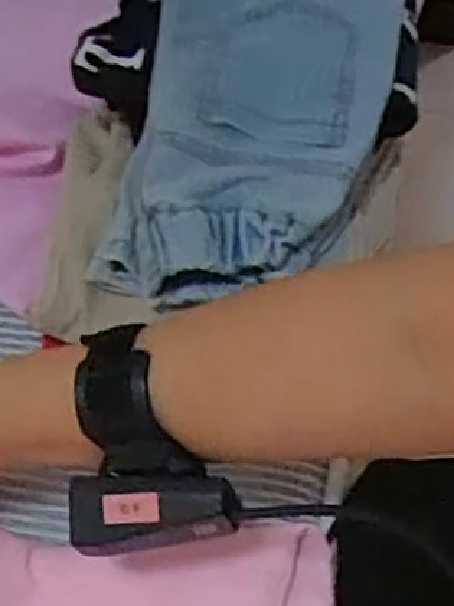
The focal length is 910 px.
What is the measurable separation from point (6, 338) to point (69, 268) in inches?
3.06

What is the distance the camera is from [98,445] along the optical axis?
1.281ft

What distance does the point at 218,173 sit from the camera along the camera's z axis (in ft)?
1.713

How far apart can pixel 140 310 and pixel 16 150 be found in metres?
0.185

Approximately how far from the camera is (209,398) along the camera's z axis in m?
0.365

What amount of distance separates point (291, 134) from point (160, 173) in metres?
0.082

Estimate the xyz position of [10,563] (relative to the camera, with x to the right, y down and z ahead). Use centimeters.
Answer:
(-11.2, 13.4, 46.2)

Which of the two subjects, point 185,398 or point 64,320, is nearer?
point 185,398

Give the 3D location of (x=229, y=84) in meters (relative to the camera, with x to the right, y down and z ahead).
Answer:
(0.002, -0.126, 0.548)

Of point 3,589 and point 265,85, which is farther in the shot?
point 265,85

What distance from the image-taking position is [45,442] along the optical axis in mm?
398

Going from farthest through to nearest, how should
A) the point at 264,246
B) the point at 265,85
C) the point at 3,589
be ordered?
the point at 265,85 > the point at 264,246 > the point at 3,589

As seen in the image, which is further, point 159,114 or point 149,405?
point 159,114

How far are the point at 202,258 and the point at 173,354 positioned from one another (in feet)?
0.416

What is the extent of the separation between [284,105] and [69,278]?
0.162 m

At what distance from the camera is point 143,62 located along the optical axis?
1.941 feet

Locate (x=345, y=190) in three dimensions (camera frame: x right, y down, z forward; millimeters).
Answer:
(68, -64, 525)

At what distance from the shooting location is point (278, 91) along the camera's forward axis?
1.812ft

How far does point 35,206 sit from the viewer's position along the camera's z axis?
626 millimetres

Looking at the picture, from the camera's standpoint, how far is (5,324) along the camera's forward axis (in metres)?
0.592

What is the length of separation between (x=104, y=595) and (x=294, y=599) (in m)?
0.094

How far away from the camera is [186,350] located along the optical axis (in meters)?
0.371

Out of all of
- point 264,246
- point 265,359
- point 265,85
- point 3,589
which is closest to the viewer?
point 265,359
